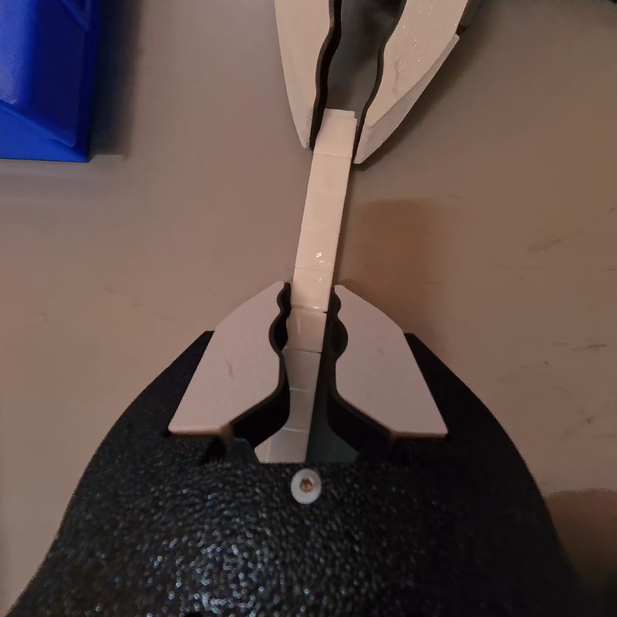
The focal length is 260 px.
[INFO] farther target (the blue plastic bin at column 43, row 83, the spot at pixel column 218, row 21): the spot at pixel column 218, row 21
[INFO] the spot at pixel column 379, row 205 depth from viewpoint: 14.9 centimeters
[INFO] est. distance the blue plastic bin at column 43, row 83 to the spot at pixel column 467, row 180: 21.2 centimeters
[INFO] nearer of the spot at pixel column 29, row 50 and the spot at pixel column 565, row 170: the spot at pixel column 29, row 50
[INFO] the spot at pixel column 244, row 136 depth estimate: 15.5 centimeters
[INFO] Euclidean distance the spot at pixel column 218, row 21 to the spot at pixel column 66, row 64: 9.0 centimeters
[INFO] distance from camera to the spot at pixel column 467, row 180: 14.7 centimeters
